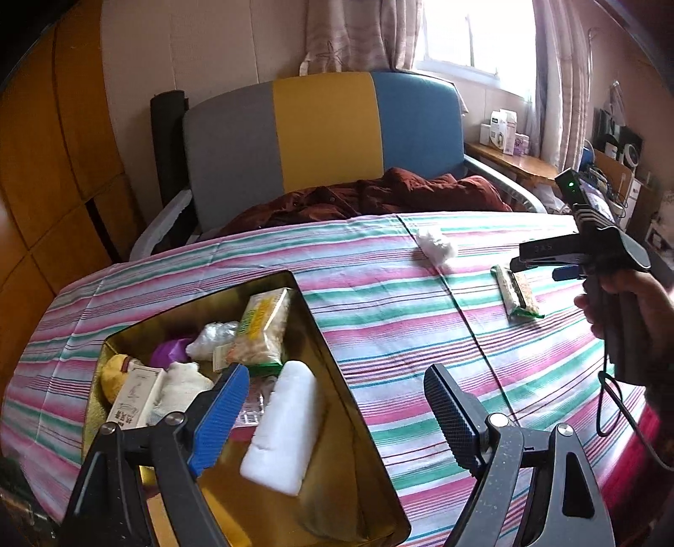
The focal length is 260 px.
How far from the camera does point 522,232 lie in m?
0.431

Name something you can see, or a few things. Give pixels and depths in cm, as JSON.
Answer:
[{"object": "dark red blanket", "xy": [371, 198], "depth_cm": 75.6}, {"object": "gold tin box", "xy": [337, 428], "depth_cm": 20.4}, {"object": "cracker pack", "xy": [261, 328], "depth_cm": 21.5}, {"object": "small carton", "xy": [133, 396], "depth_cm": 17.4}, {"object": "white block", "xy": [282, 434], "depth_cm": 14.9}]

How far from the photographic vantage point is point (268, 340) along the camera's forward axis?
8.18 inches

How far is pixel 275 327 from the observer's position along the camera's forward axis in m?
0.223

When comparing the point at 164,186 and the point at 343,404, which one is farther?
the point at 164,186

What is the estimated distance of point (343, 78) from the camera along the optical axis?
2.328 feet

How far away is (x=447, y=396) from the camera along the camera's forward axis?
0.090m

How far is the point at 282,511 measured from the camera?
149 millimetres

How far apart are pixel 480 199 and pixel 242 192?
0.806 metres

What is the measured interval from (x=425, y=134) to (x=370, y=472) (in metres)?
1.064

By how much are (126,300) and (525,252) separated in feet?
2.004

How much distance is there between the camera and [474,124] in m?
1.052

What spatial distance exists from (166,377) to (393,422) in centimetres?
20.9

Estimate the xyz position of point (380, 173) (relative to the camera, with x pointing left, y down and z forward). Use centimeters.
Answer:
(-16.9, -46.1, 89.4)

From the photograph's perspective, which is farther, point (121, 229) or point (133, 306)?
point (121, 229)

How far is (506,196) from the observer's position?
28.43 inches

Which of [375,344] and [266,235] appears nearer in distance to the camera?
[375,344]

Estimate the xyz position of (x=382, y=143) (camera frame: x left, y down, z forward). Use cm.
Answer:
(-17.6, -56.5, 83.5)
